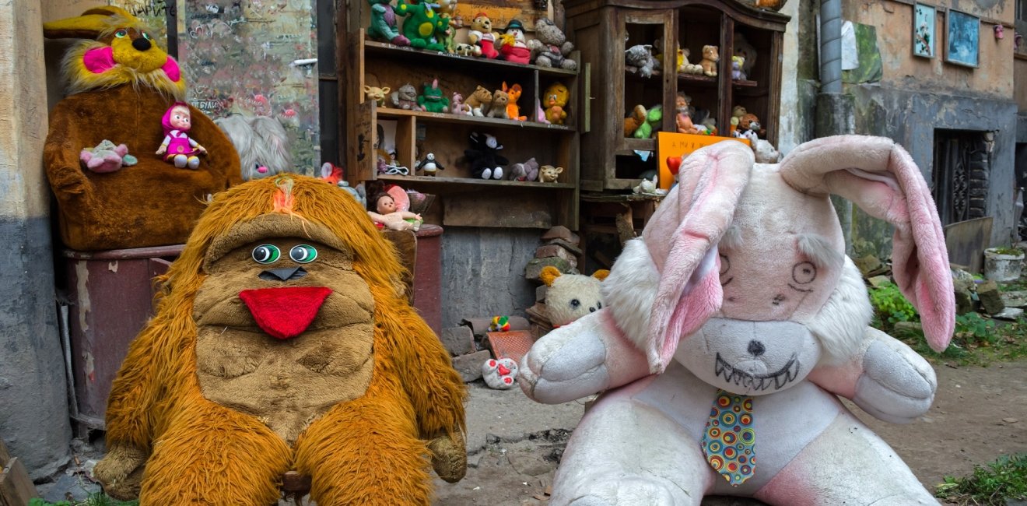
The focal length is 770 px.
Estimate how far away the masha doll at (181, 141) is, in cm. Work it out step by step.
Edge pixels: (181, 102), (181, 168)
Actual size ~ 27.7 cm
Apparent size = 168 - 102 = 66 px
Depth = focal length * actual size / apparent size = 770 * 27.7 / 66 = 323.2 cm
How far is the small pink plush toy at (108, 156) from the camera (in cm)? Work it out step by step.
Edge pixels: (82, 164), (128, 149)
Actual size ~ 18.7 cm
Apparent size = sqrt((128 - 82)**2 + (164 - 149)**2) = 48 px
Depth = focal length * actual size / apparent size = 770 * 18.7 / 48 = 300.0 cm
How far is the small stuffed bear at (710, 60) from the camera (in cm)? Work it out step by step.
Edge pixels: (710, 45), (708, 76)
Actual size ~ 23.1 cm
Apparent size = sqrt((710 - 708)**2 + (76 - 45)**2) = 31 px
Depth = focal length * actual size / apparent size = 770 * 23.1 / 31 = 573.8 cm
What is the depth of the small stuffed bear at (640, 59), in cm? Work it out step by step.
Edge pixels: (625, 62), (659, 63)
Actual size ~ 23.3 cm
Apparent size = sqrt((659 - 625)**2 + (63 - 62)**2) = 34 px
Depth = focal length * actual size / apparent size = 770 * 23.3 / 34 = 527.7 cm
